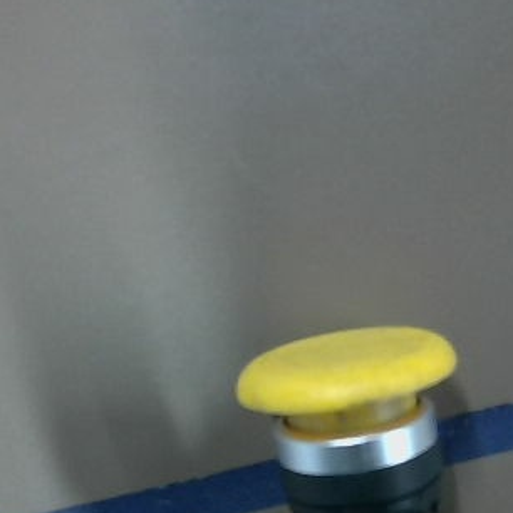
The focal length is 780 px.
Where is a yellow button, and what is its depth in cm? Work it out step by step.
Pixel: (344, 371)
Opposite edges: (239, 386), (455, 355)
Size in pixels = √((455 − 239)² + (386 − 355)²) = 218 px
Physical size ≈ 3.7 cm
Depth = focal length × physical size / size in pixels = 780 × 3.7 / 218 = 13.2 cm
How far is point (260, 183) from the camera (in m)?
0.152
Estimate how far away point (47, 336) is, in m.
0.157
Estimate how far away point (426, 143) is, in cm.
15.1
